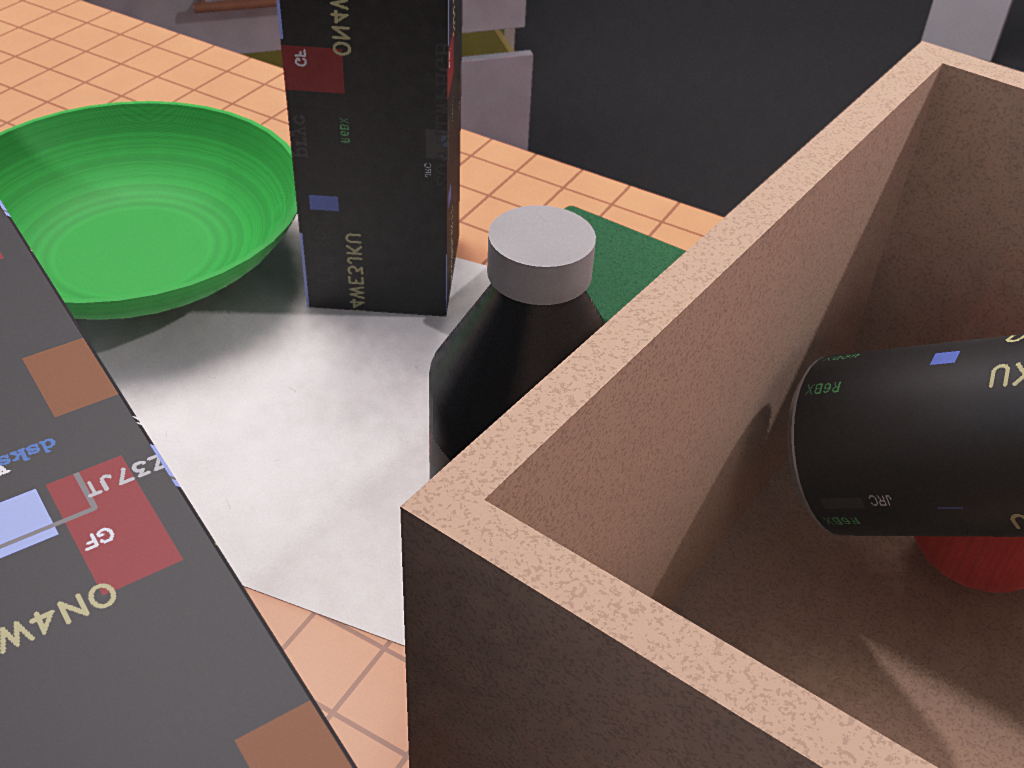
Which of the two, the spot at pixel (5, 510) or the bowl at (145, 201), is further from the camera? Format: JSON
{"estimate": "bowl at (145, 201)"}
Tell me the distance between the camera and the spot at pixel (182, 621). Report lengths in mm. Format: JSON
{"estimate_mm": 173}
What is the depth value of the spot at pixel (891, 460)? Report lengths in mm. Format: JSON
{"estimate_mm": 368}
